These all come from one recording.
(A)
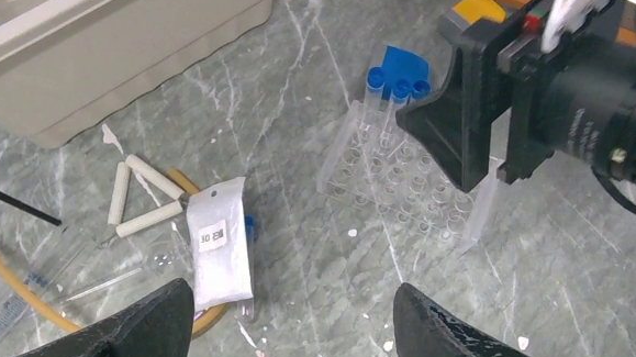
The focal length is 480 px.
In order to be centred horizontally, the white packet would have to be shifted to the right.
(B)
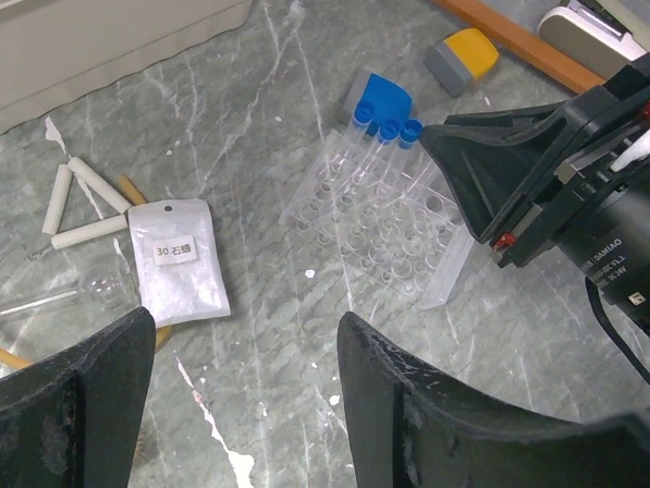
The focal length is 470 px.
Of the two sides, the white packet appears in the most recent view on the left.
